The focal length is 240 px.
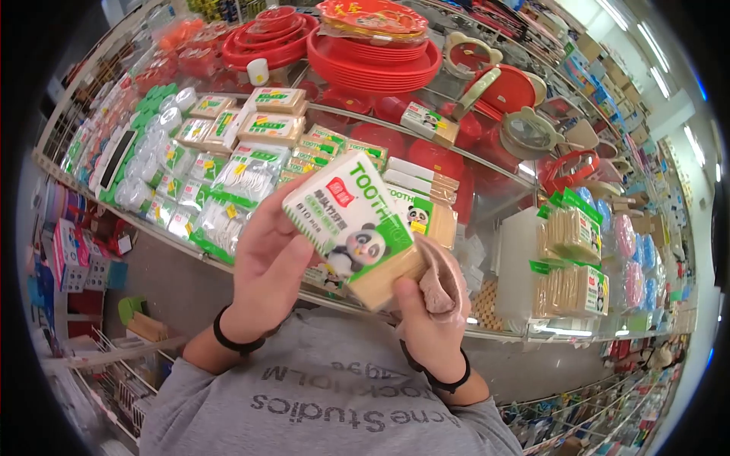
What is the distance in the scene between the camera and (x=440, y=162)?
749 mm

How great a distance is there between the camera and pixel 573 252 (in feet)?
0.89

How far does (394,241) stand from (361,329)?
26.2 centimetres

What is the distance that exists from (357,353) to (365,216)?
0.847 feet

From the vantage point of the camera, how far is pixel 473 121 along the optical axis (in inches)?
32.32

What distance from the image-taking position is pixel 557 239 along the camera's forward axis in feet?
0.97

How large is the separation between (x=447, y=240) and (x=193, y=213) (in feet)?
1.49

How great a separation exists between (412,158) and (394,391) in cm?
67.4

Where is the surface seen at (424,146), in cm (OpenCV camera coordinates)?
(17.1, -28.9, 72.9)

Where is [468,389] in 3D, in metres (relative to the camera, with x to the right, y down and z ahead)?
(0.154, 0.254, 0.295)

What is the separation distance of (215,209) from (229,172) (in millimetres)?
73

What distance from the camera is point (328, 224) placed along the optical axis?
160mm

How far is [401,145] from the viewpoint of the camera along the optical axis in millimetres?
761

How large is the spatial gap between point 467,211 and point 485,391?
23.87 inches

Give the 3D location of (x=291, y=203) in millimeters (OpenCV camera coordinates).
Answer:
(-54, -20, 148)

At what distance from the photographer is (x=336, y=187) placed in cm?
14.9

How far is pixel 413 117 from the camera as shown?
0.47 m

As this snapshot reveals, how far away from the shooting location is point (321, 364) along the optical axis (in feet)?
0.92
